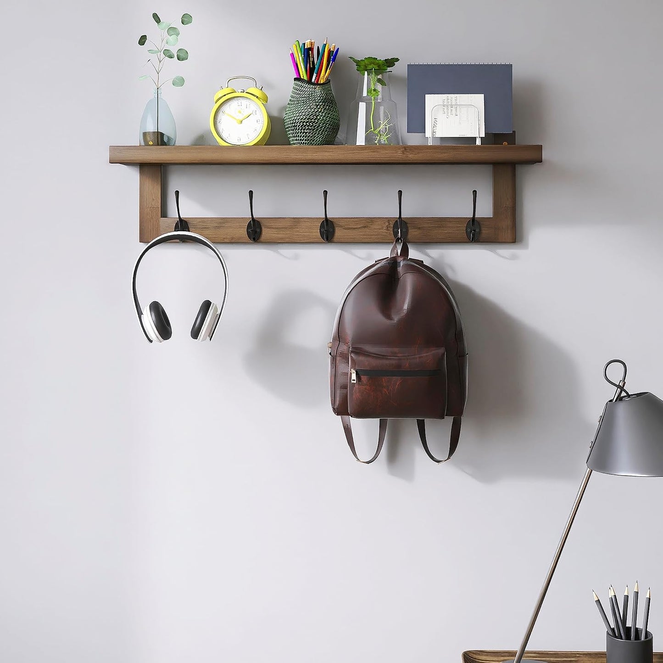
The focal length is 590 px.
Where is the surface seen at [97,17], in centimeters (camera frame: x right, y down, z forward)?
(-51, -68, 127)

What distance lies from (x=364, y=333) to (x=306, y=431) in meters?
0.29

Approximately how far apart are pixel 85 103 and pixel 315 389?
79 cm

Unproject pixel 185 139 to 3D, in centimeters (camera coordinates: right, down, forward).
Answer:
(-32, -41, 127)

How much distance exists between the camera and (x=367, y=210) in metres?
1.27

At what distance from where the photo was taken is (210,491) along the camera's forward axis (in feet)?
4.16

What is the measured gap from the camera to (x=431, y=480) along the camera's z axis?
1264 millimetres

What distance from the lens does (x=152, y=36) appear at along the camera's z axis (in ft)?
4.17

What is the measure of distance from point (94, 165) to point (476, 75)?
824 mm

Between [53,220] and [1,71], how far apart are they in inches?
13.4

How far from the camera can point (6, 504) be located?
50.3 inches

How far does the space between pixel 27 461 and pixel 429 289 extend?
0.93 metres

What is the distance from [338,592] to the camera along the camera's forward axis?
1264 mm

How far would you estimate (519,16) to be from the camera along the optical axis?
4.13ft

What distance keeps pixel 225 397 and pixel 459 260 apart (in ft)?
1.92

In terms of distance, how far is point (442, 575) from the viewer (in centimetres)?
126

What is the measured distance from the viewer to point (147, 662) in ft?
4.18

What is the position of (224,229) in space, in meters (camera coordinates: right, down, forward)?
(-0.23, -0.22, 1.26)
